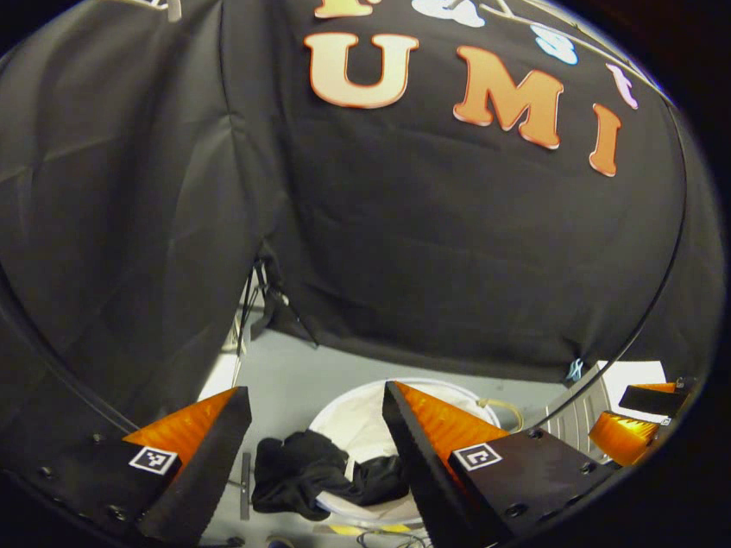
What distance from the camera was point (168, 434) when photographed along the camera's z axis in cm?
7.9

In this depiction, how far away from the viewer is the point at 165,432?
8.0 cm

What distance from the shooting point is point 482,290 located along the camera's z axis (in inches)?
35.52

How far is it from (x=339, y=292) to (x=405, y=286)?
24.8 centimetres

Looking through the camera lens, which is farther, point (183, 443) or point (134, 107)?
point (134, 107)

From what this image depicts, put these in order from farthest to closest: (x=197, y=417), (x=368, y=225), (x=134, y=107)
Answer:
(x=368, y=225) > (x=134, y=107) > (x=197, y=417)

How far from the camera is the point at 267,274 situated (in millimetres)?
958

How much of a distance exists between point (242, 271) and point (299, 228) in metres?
0.283

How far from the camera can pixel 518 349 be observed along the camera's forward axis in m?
1.032

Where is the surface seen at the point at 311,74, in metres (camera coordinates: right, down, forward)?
(-0.112, -0.624, 0.562)

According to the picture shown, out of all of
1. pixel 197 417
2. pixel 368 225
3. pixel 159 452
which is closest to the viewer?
pixel 159 452

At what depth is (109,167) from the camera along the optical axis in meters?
0.365

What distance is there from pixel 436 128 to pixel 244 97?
577 mm

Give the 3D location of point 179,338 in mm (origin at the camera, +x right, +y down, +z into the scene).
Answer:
(-572, 239, 703)

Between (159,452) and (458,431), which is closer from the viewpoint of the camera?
(159,452)

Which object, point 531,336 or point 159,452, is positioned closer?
point 159,452

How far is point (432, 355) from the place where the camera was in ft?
3.855

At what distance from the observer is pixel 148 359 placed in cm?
58.2

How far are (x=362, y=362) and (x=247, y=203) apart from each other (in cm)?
86.8

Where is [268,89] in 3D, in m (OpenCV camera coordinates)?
(-0.255, -0.630, 0.612)

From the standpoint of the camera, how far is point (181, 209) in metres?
0.623

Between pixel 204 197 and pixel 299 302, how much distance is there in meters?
0.577

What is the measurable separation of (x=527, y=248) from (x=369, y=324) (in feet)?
2.258
